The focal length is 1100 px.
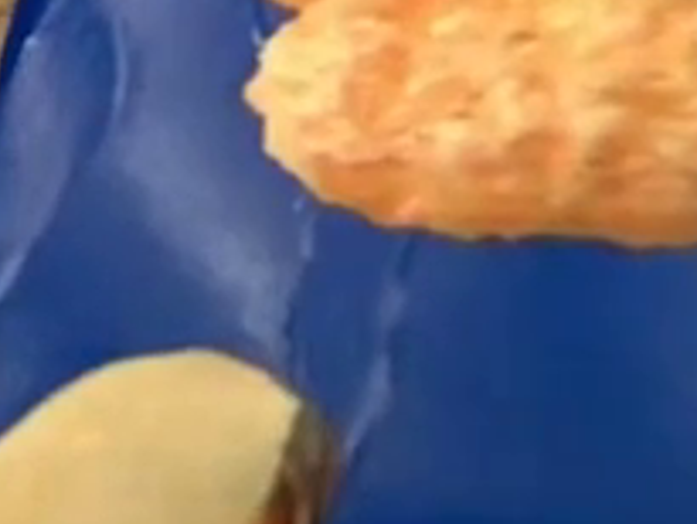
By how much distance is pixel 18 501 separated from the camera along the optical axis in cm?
6.2

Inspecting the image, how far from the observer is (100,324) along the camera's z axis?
0.215ft

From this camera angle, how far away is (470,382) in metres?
0.067

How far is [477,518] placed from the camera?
65 mm

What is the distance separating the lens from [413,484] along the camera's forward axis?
0.065 meters
